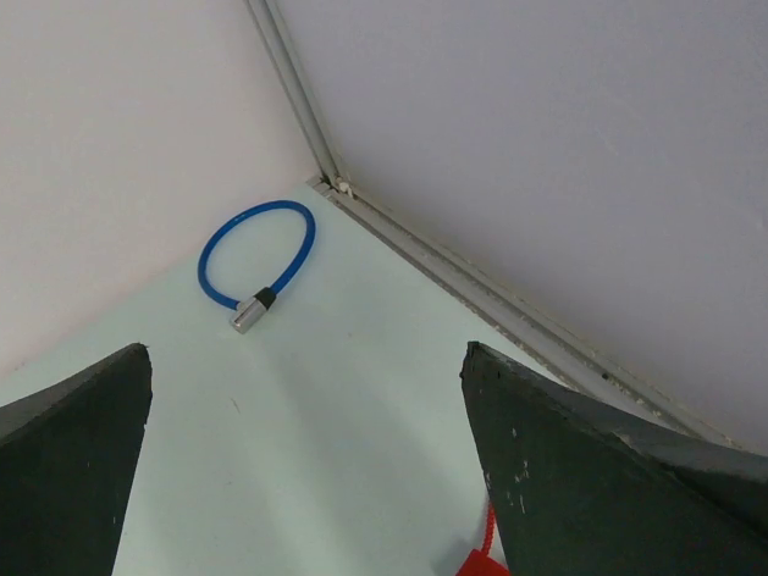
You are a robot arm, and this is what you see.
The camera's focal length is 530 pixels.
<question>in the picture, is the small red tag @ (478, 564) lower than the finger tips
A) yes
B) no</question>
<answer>A) yes</answer>
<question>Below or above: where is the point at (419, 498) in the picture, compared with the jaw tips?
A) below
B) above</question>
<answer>A) below</answer>
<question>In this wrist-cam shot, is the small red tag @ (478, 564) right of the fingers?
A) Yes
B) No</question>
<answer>A) Yes</answer>
